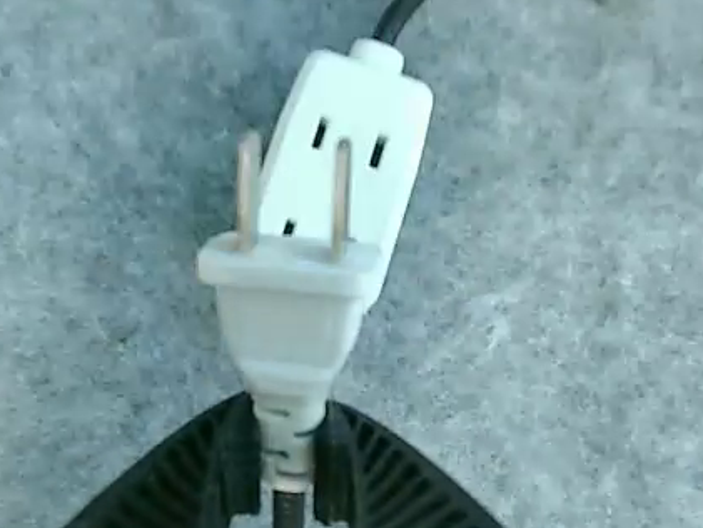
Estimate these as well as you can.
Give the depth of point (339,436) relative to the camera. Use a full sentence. The range from the camera to point (339,436) is 4.7 in.
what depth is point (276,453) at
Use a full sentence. The distance between the camera and point (276,453) comes out to 4.9 in.
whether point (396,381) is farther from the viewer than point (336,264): yes
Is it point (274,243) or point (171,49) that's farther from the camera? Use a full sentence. Measured from the camera, the farther of point (274,243) and point (171,49) is point (171,49).
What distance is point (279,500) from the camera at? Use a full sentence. The distance from the camera to point (279,500) is 4.9 in.
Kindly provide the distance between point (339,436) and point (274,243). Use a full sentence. The estimated distance from point (274,243) to point (339,436) is 1.3 in.
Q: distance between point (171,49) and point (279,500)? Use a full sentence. A straight line from point (171,49) to point (279,500) would be 4.1 in long.
